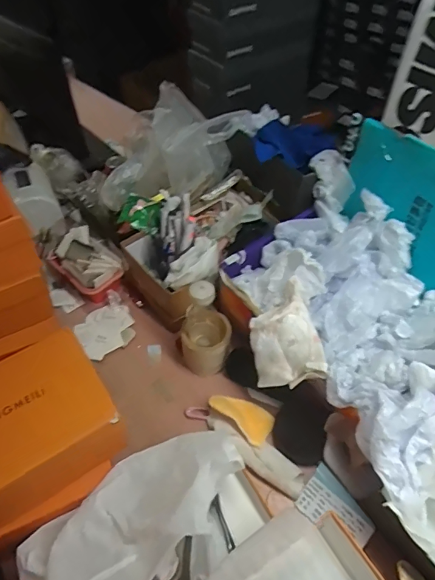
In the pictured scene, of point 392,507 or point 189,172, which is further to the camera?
point 189,172

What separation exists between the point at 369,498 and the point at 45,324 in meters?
0.538

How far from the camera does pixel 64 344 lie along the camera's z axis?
59.2 centimetres

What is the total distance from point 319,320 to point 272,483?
0.258 meters

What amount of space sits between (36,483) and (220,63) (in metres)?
1.052

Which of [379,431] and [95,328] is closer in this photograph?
[379,431]

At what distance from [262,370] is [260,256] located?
0.770 feet

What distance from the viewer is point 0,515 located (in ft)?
1.700

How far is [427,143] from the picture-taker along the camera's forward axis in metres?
0.651

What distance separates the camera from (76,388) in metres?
0.560

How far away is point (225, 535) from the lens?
0.598m

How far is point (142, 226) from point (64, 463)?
494mm

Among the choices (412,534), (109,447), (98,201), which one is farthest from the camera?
(98,201)

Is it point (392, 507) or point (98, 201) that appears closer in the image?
point (392, 507)

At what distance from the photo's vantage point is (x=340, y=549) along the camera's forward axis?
0.582m

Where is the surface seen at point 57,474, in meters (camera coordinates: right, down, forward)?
(-0.197, 0.226, 0.538)

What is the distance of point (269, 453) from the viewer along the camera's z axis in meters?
0.683

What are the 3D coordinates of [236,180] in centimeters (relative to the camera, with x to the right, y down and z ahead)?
(4.2, -25.2, 96.3)

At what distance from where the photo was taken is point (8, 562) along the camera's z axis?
0.590 meters

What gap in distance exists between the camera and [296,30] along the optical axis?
3.509ft

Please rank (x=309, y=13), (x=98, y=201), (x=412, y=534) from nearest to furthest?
(x=412, y=534)
(x=98, y=201)
(x=309, y=13)

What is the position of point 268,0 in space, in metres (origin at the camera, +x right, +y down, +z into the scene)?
(0.123, -0.691, 0.987)

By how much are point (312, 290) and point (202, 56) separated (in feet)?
2.491
